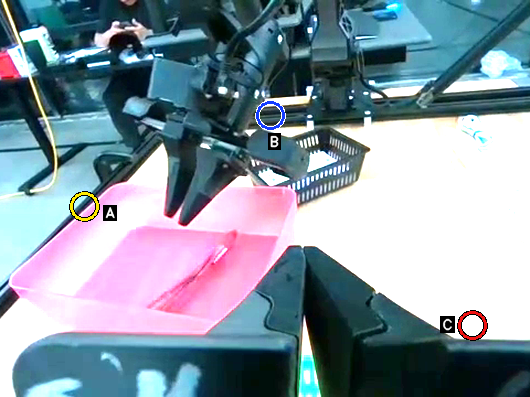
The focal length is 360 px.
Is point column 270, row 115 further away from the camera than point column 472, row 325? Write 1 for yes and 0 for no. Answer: 1
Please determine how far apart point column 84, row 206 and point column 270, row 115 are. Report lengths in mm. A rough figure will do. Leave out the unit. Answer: 396
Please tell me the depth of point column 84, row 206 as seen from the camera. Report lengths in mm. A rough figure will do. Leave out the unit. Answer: 542
